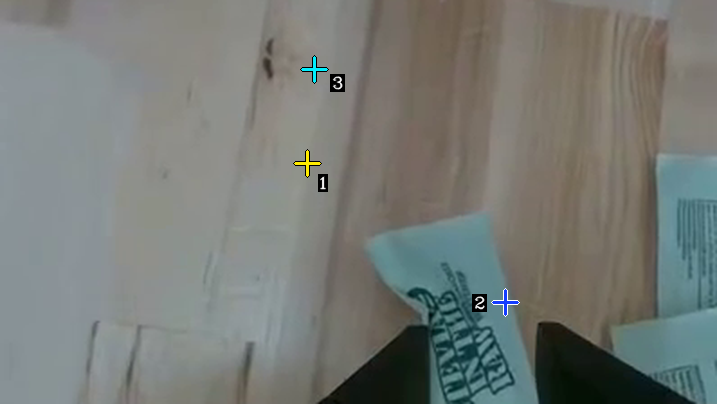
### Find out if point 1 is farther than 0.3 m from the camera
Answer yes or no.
No

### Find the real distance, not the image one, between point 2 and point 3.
Estimated: 0.07 m.

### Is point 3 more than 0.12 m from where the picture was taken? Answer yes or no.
Yes

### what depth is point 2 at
It's 0.13 m away.

